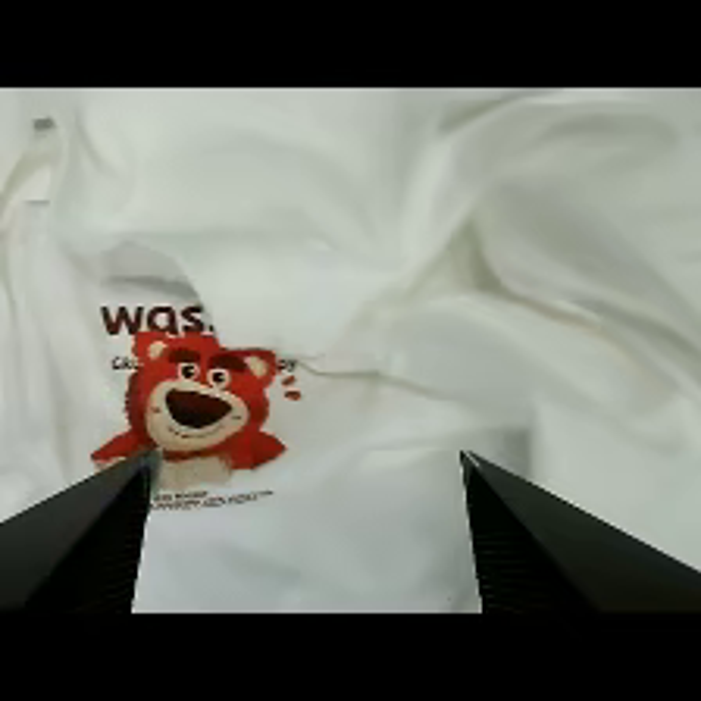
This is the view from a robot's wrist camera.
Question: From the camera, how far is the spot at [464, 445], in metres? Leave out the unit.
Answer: 0.264

